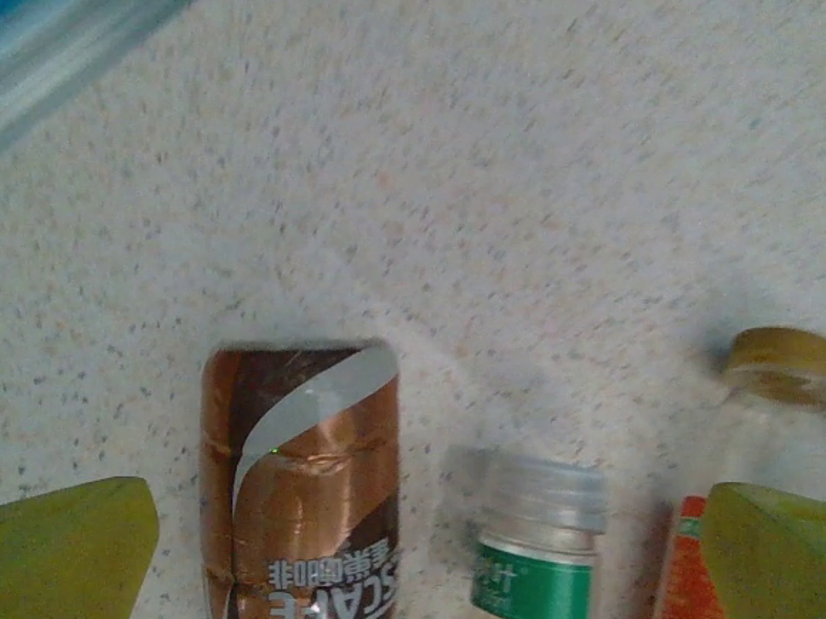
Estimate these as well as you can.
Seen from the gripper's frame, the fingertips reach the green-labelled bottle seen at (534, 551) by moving 33 mm to the right, 70 mm down and 48 mm forward.
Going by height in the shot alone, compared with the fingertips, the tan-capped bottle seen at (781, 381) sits higher.
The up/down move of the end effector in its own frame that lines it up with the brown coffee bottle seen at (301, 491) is 35 mm down.
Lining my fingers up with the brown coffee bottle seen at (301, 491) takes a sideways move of 32 mm to the left.
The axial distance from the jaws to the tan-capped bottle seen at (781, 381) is 107 mm.
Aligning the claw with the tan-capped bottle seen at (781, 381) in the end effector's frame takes 133 mm to the right and 47 mm down.
